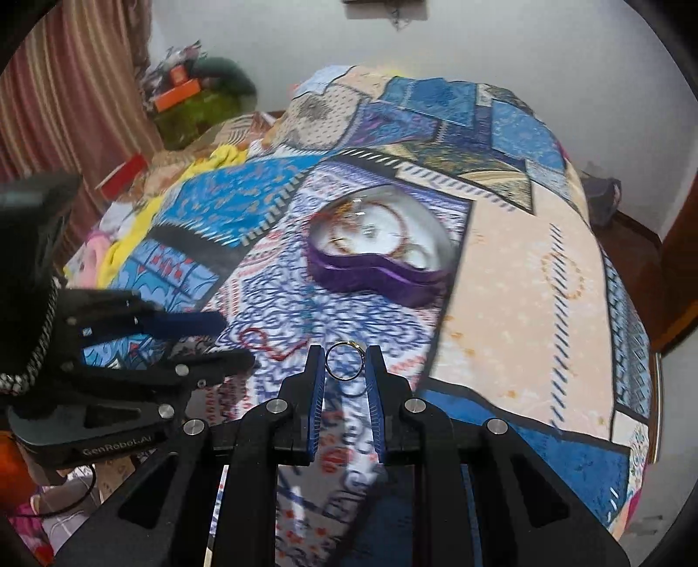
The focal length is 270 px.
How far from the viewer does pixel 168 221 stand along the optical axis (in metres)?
0.27

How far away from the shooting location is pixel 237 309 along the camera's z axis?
0.19 meters

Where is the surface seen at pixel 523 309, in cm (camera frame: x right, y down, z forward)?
(14.0, 1.6, 17.0)

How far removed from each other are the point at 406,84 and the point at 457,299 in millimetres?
718

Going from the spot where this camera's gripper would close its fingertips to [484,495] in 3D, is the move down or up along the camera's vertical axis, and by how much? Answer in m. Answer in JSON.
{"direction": "down", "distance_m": 0.019}

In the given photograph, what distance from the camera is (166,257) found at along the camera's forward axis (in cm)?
21.7

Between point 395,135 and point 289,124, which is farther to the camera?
point 289,124

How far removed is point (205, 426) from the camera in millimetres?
65

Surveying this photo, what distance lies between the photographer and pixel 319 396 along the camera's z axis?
8.6cm

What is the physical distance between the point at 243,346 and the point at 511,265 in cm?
21.8

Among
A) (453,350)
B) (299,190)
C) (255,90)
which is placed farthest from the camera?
(255,90)

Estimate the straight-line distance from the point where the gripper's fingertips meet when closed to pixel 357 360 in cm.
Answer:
2.2

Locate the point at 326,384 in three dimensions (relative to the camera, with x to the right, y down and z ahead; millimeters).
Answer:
(-7, 53, 142)

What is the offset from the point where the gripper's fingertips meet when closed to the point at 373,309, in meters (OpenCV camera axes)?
(0.021, -0.023, 0.046)

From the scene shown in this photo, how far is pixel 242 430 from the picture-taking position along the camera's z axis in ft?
0.22

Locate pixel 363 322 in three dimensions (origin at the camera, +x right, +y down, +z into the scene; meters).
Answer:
(0.015, 0.021, 0.167)

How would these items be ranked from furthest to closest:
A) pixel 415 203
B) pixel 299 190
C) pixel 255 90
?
pixel 255 90, pixel 299 190, pixel 415 203

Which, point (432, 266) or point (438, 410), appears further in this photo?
point (432, 266)

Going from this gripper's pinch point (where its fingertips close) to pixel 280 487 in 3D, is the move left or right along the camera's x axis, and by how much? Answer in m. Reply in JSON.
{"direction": "left", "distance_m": 0.030}

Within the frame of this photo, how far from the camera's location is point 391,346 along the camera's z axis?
151 mm

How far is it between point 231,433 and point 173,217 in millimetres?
300

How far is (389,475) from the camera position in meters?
0.10

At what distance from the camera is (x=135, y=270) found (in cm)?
21.6

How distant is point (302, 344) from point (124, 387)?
105mm

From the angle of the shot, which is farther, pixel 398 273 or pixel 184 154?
pixel 184 154

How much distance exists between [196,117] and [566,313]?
5.806 feet

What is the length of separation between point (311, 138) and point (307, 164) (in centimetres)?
27.1
